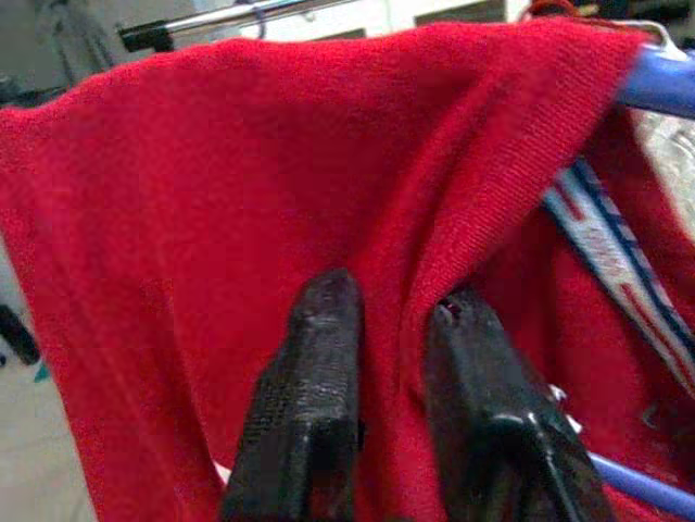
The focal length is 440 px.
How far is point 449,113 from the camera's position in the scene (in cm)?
8.1

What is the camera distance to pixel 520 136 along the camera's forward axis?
0.238 feet

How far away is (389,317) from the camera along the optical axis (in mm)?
92

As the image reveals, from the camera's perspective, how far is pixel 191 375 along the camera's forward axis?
0.12 meters

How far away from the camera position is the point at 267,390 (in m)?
0.06

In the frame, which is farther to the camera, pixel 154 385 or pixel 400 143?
pixel 154 385

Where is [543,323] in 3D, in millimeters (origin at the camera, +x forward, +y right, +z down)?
(105, 45, 15)

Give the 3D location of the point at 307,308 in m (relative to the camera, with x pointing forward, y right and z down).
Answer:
(0.080, -0.008, 0.009)

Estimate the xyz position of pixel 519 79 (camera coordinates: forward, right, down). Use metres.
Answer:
(0.071, 0.027, -0.029)

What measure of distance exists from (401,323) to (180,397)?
0.07 meters

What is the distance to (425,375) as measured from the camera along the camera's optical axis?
0.254 ft

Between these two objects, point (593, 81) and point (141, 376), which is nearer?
point (593, 81)

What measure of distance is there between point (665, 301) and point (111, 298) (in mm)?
129

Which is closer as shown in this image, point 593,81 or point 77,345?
point 593,81

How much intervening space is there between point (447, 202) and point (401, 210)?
11mm

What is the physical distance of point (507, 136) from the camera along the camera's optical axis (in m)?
0.07

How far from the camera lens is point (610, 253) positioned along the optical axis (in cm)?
9.1

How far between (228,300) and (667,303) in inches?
3.76

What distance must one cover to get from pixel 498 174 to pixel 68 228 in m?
0.10

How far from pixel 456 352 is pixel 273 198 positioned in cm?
5.4

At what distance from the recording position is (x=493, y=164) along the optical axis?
2.95 inches
